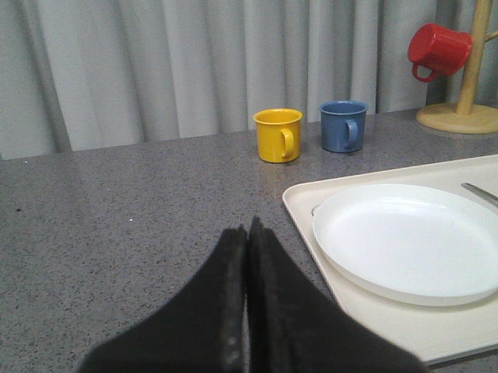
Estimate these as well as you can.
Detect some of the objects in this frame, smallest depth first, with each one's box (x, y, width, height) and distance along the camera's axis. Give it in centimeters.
- beige tray: [282, 155, 216, 209]; 28.9 cm
- white plate: [313, 184, 185, 122]; 38.7 cm
- yellow mug: [253, 108, 50, 55]; 57.9 cm
- blue mug: [320, 100, 50, 52]; 60.5 cm
- red mug: [409, 23, 63, 59]; 64.0 cm
- gray curtain: [0, 0, 475, 159]; 66.3 cm
- wooden mug holder: [416, 0, 82, 134]; 70.8 cm

